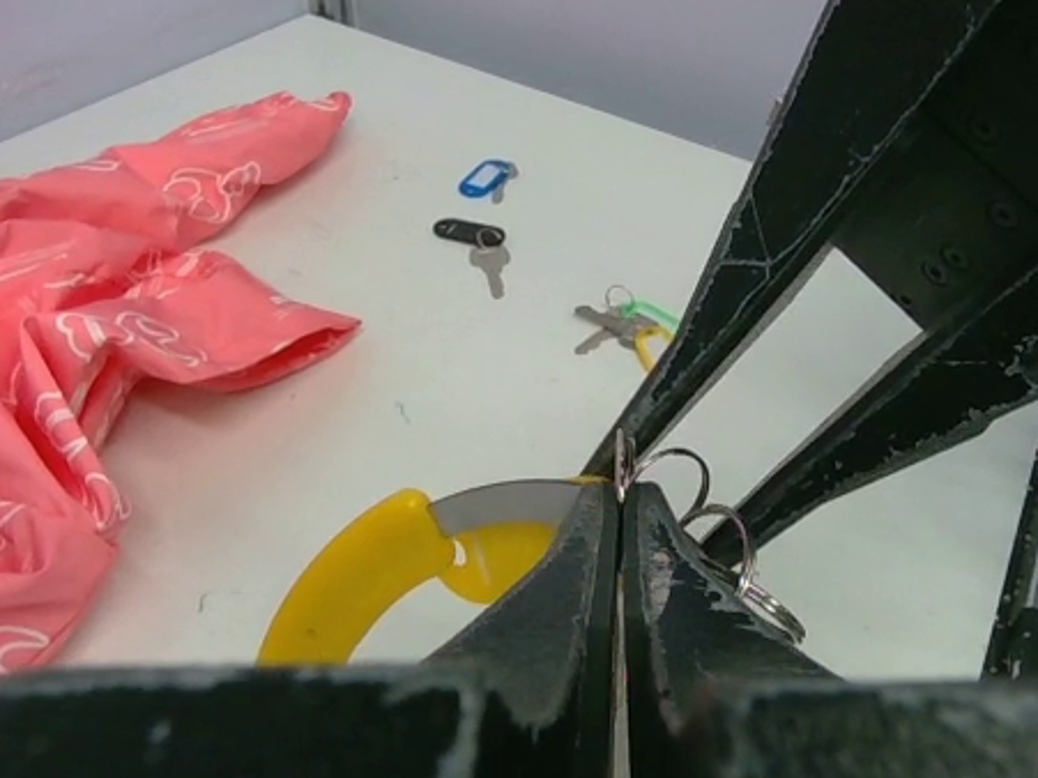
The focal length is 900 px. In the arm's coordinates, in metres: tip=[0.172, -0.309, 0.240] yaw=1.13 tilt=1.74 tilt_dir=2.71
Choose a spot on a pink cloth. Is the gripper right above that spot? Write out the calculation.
Pink cloth: pixel (51, 288)
Spot straight below the gripper: below the picture
Error right in the picture ≈ -0.261 m
Error up in the picture ≈ 0.256 m
Picture right, in the arm's axes = (cos(yaw), sin(yaw)) = (cos(1.13), sin(1.13)) = (0.427, 0.904)
Picture up, in the arm's axes = (-sin(yaw), cos(yaw)) = (-0.904, 0.427)
Move = error right × picture right + error up × picture up = -0.261 × (0.427, 0.904) + 0.256 × (-0.904, 0.427) = (-0.343, -0.127) m
Target = tip + move = (0.172, -0.309) + (-0.343, -0.127) = (-0.171, -0.436) m
Distance to move = √((-0.343)² + (-0.127)²) = 0.366 m
Lined up (within 0.02 m)? 0.366 ≥ 0.02, so no
